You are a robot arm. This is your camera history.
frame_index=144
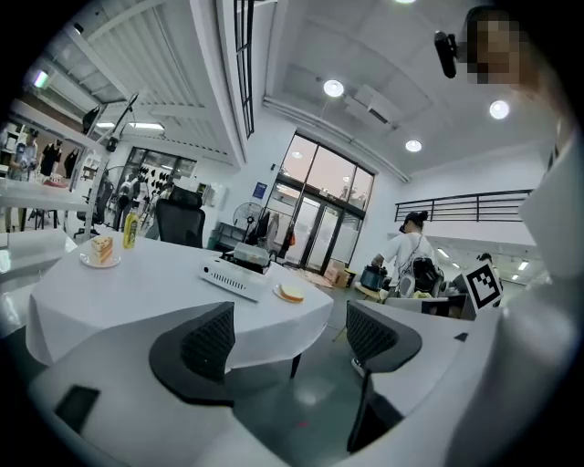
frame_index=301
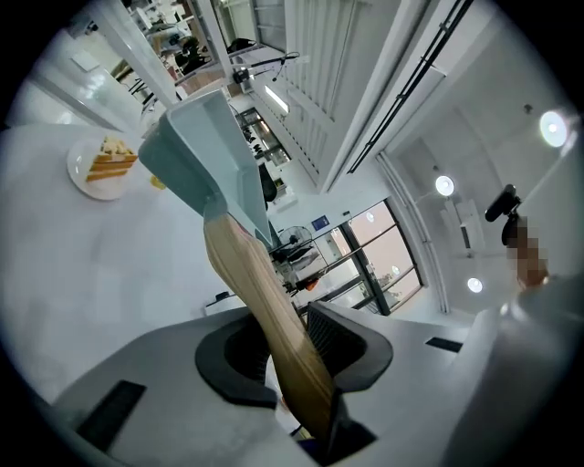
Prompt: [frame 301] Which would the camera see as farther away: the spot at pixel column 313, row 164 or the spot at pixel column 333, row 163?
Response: The spot at pixel column 313, row 164, it's more distant.

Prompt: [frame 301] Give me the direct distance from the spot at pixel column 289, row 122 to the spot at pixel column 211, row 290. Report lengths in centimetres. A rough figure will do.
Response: 489 cm

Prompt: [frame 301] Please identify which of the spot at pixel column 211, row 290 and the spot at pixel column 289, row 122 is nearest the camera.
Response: Should be the spot at pixel column 211, row 290.

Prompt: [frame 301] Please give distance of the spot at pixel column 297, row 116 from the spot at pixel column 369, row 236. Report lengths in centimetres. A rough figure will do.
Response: Close to 410 cm.

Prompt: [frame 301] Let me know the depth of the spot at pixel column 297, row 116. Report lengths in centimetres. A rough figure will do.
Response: Roughly 298 cm.

